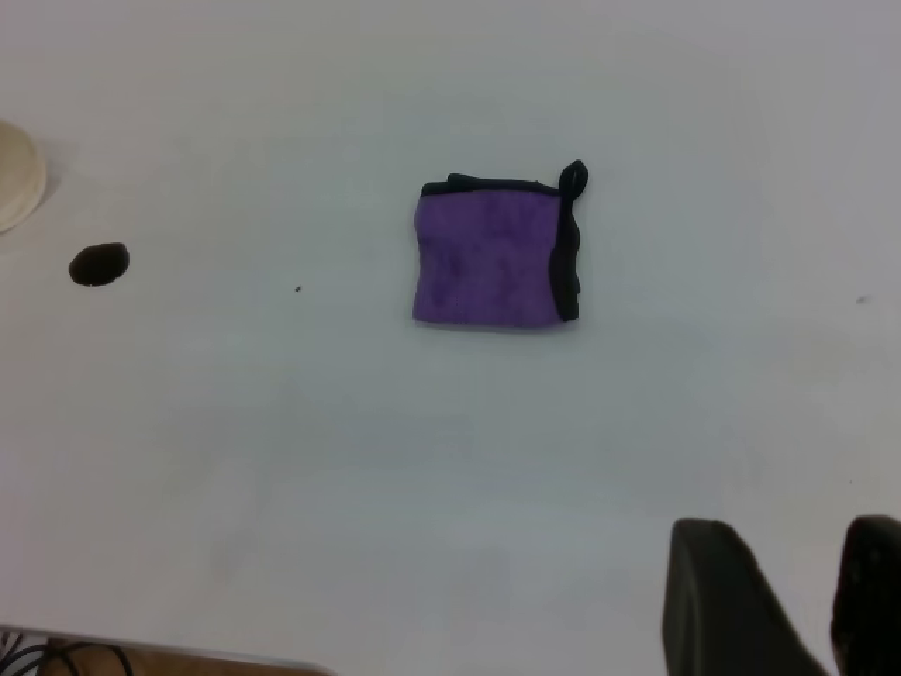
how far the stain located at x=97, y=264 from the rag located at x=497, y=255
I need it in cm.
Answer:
28.9 cm
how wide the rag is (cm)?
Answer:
11.2 cm
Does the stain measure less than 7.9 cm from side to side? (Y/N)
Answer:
Y
